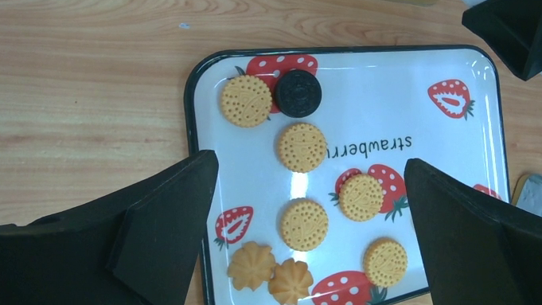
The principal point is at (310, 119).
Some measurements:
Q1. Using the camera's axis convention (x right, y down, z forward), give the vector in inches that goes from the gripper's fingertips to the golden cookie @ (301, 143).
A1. [-0.3, 0.2, 7.1]

